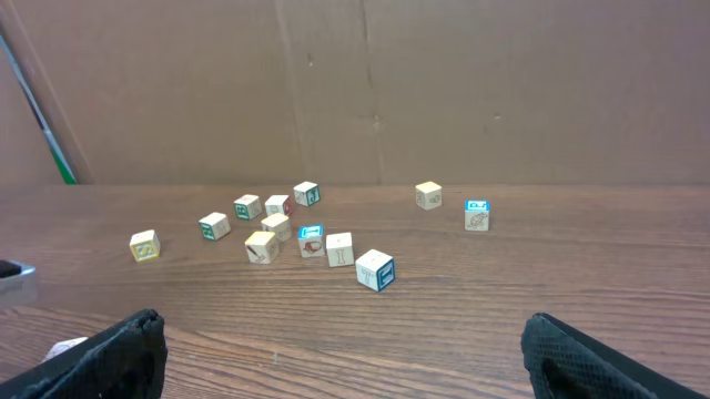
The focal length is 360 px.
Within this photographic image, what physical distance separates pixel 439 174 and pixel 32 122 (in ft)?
3.293

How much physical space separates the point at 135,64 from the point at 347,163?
1.564 ft

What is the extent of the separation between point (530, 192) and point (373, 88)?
0.975 feet

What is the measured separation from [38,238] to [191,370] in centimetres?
51.2

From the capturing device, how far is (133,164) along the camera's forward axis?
2.802ft

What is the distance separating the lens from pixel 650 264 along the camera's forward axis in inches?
14.70

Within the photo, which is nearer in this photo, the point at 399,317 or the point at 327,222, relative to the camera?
the point at 399,317

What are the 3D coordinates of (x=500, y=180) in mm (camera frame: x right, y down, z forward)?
(246, -30, 593)

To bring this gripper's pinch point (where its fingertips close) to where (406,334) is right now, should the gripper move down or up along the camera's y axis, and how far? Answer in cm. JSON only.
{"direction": "down", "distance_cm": 9.1}

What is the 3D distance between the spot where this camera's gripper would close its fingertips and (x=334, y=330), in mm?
269

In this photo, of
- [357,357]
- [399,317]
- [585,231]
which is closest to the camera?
[357,357]

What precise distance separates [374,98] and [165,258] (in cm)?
40.1

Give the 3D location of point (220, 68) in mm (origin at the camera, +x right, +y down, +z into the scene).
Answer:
(-241, -238, 655)

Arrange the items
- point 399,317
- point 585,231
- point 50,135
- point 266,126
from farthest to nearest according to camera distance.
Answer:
point 50,135 > point 266,126 > point 585,231 > point 399,317

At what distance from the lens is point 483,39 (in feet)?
1.668

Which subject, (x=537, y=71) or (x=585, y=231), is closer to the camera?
(x=585, y=231)

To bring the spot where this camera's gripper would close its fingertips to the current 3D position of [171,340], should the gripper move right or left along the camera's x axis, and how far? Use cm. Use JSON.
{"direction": "left", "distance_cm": 18.3}

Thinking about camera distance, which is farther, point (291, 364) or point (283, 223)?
point (283, 223)

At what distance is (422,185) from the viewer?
1.803 ft

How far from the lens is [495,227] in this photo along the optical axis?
0.475 meters

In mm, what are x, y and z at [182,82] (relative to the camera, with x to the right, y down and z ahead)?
(-330, -225, 698)

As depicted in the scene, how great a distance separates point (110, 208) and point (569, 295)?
0.791 metres

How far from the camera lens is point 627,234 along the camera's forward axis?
1.399ft

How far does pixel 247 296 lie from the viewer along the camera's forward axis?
1.347 feet

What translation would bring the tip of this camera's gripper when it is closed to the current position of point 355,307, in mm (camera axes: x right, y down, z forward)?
(4, 78, 277)

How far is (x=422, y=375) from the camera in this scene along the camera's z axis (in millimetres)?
291

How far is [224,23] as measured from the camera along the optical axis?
0.614 metres
